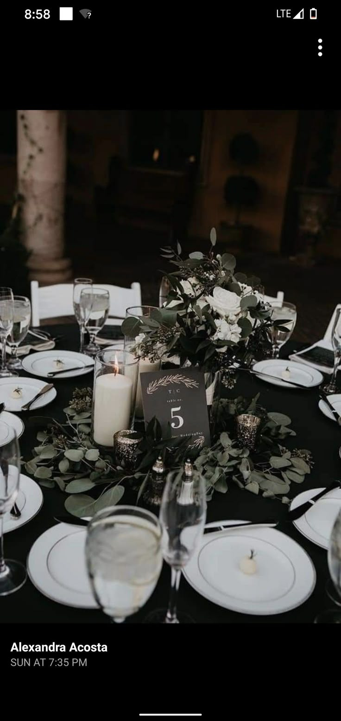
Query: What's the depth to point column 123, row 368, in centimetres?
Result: 203.6 centimetres
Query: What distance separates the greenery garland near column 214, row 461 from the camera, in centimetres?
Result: 198.0 centimetres
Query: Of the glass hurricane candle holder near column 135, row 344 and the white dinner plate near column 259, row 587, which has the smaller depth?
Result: the white dinner plate
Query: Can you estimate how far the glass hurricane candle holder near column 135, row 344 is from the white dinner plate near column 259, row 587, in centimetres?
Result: 67.4 centimetres
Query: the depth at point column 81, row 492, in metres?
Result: 1.854 metres
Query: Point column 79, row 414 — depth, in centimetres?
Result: 219.4 centimetres
